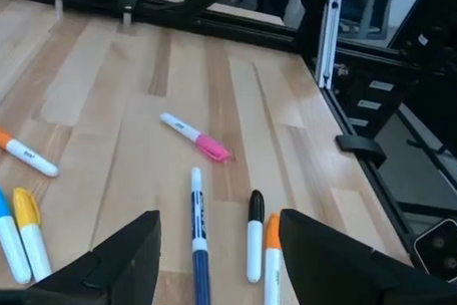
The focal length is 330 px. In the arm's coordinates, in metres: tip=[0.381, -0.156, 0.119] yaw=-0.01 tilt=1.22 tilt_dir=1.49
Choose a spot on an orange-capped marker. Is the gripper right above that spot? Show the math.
Orange-capped marker: pixel (273, 262)
Going straight down, the gripper lands: below the image
Gap right in the image ≈ 0.069 m
Gap up in the image ≈ 0.069 m
Image right, in the arm's axes = (cos(yaw), sin(yaw)) = (cos(-0.01), sin(-0.01)) = (1.000, -0.010)
Image up, in the arm's axes = (-sin(yaw), cos(yaw)) = (0.010, 1.000)
Move = gap right × image right + gap up × image up = 0.069 × (1.000, -0.010) + 0.069 × (0.010, 1.000) = (0.070, 0.068) m
Goal = tip + move = (0.381, -0.156) + (0.070, 0.068) = (0.451, -0.088) m
Distance to move = √(0.070² + 0.068²) = 0.098 m
Lined up (within 0.02 m)? 0.098 ≥ 0.02, so no
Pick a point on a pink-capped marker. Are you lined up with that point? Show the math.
Pink-capped marker: pixel (195, 136)
Going straight down, the gripper lands: below the image
Gap right in the image ≈ 0.010 m
Gap up in the image ≈ 0.206 m
Image right, in the arm's axes = (cos(yaw), sin(yaw)) = (cos(-0.01), sin(-0.01)) = (1.000, -0.010)
Image up, in the arm's axes = (-sin(yaw), cos(yaw)) = (0.010, 1.000)
Move = gap right × image right + gap up × image up = 0.010 × (1.000, -0.010) + 0.206 × (0.010, 1.000) = (0.012, 0.206) m
Goal = tip + move = (0.381, -0.156) + (0.012, 0.206) = (0.393, 0.050) m
Distance to move = √(0.012² + 0.206²) = 0.206 m
Lined up (within 0.02 m)? 0.206 ≥ 0.02, so no
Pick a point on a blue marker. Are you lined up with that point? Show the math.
Blue marker: pixel (198, 240)
Going straight down, the gripper lands: below the image
Gap right in the image ≈ 0.013 m
Gap up in the image ≈ 0.080 m
Image right, in the arm's axes = (cos(yaw), sin(yaw)) = (cos(-0.01), sin(-0.01)) = (1.000, -0.010)
Image up, in the arm's axes = (-sin(yaw), cos(yaw)) = (0.010, 1.000)
Move = gap right × image right + gap up × image up = 0.013 × (1.000, -0.010) + 0.080 × (0.010, 1.000) = (0.014, 0.080) m
Goal = tip + move = (0.381, -0.156) + (0.014, 0.080) = (0.395, -0.076) m
Distance to move = √(0.014² + 0.080²) = 0.081 m
Lined up (within 0.02 m)? 0.081 ≥ 0.02, so no
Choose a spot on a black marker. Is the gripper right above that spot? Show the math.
Black marker: pixel (257, 235)
Going straight down, the gripper lands: below the image
Gap right in the image ≈ 0.060 m
Gap up in the image ≈ 0.092 m
Image right, in the arm's axes = (cos(yaw), sin(yaw)) = (cos(-0.01), sin(-0.01)) = (1.000, -0.010)
Image up, in the arm's axes = (-sin(yaw), cos(yaw)) = (0.010, 1.000)
Move = gap right × image right + gap up × image up = 0.060 × (1.000, -0.010) + 0.092 × (0.010, 1.000) = (0.061, 0.091) m
Goal = tip + move = (0.381, -0.156) + (0.061, 0.091) = (0.442, -0.065) m
Distance to move = √(0.061² + 0.091²) = 0.110 m
Lined up (within 0.02 m)? 0.110 ≥ 0.02, so no
